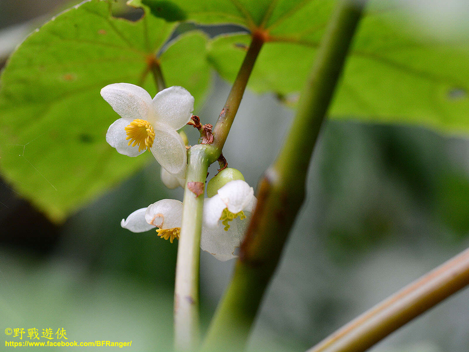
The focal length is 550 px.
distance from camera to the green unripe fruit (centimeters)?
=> 14.4 centimetres.
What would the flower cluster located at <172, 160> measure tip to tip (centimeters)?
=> 5.6 centimetres.
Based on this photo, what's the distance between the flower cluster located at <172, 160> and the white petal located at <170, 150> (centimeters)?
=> 0.3 centimetres.
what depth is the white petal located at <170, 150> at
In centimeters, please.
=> 14.3 centimetres.
